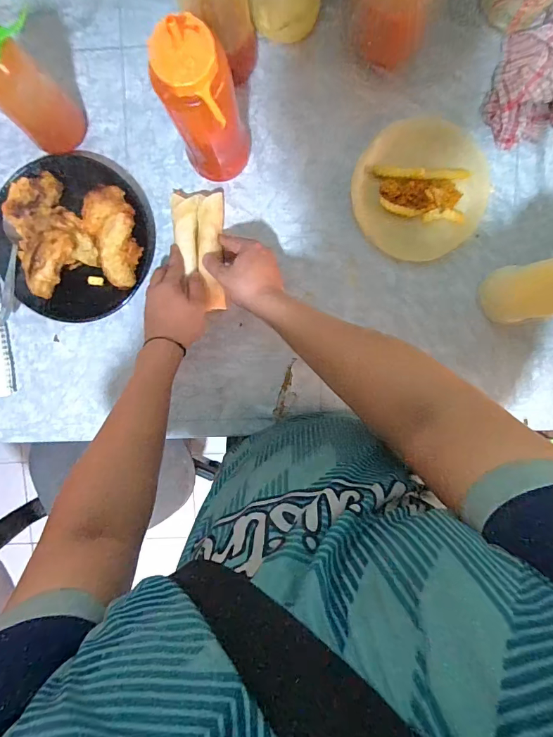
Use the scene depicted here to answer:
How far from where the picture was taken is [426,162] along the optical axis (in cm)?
54.2

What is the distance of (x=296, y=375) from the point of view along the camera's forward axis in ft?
1.897

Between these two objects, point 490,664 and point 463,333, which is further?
point 463,333

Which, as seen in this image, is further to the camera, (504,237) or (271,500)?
(504,237)

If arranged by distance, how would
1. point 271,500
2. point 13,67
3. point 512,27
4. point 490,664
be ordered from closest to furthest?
point 490,664 < point 271,500 < point 13,67 < point 512,27

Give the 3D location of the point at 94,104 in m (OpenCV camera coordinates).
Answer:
(-0.251, -0.364, 0.548)

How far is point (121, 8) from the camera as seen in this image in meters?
0.531

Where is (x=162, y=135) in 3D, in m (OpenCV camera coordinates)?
(-0.159, -0.325, 0.553)

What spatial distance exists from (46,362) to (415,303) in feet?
1.816

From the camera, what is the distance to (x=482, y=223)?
21.54 inches

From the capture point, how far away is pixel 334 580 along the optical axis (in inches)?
8.21

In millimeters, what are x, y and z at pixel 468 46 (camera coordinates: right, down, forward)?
(255, -427, 527)

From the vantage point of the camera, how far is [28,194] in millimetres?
521

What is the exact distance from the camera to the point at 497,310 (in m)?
0.557

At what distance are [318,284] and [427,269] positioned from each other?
0.512 feet

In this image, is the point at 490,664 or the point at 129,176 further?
the point at 129,176

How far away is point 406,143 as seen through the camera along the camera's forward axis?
0.540 metres

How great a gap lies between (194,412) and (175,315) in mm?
174

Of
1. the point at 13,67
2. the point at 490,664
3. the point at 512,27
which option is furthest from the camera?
the point at 512,27

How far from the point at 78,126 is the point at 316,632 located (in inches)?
25.22

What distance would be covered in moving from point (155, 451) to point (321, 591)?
26.5 cm

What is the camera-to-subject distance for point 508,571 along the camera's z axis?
0.191 m

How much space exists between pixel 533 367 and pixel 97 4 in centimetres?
77.7
